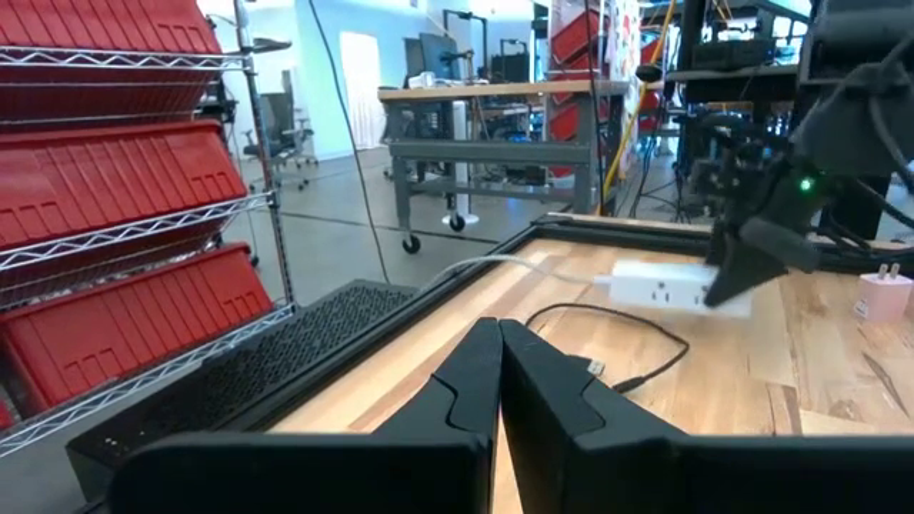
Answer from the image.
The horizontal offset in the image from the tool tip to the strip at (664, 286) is 20.0cm to the right.
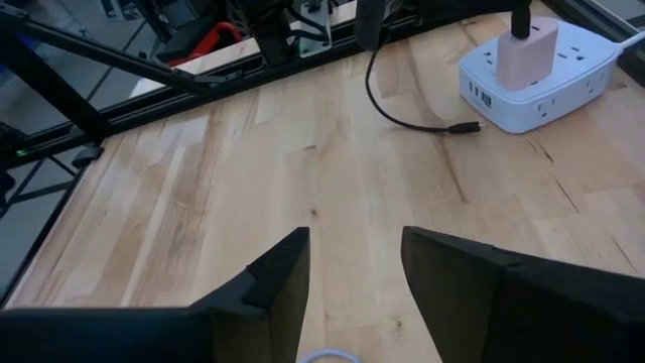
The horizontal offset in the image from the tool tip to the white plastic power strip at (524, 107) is 16.4cm to the right.
